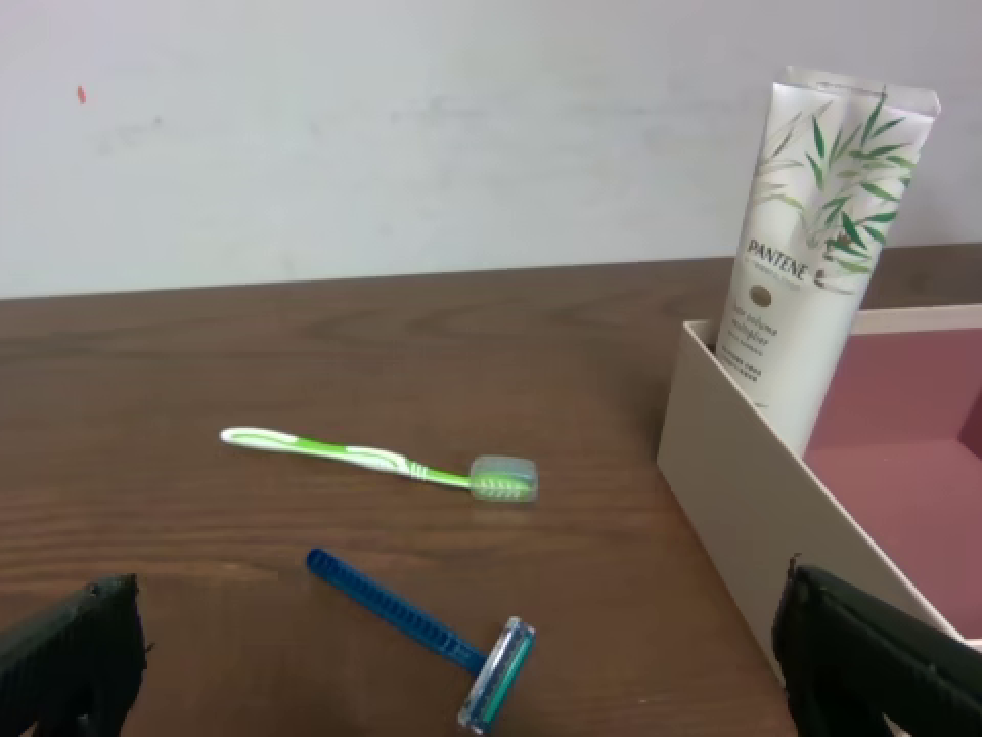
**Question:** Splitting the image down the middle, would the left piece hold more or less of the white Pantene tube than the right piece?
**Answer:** less

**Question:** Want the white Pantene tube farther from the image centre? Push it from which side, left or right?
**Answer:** left

